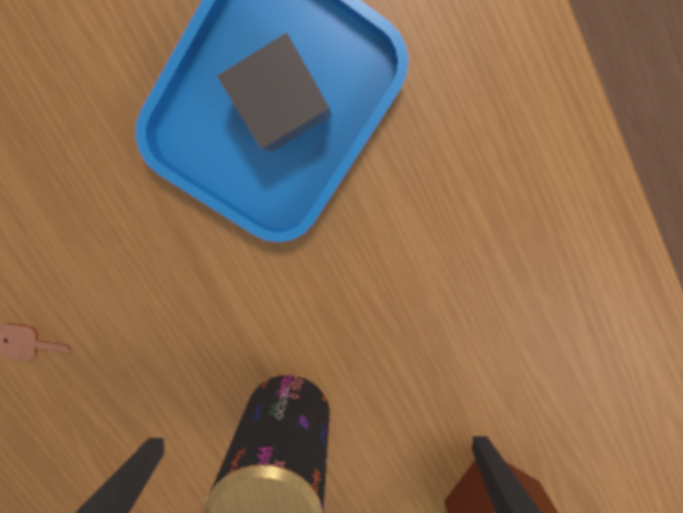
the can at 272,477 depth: 25.1 centimetres.
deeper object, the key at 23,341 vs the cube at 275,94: The key.
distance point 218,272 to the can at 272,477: 15.9 centimetres.
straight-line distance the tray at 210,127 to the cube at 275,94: 7.4 centimetres.
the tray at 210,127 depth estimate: 33.3 centimetres.
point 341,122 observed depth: 33.1 centimetres.
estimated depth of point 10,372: 37.2 centimetres.
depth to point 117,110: 33.5 centimetres.
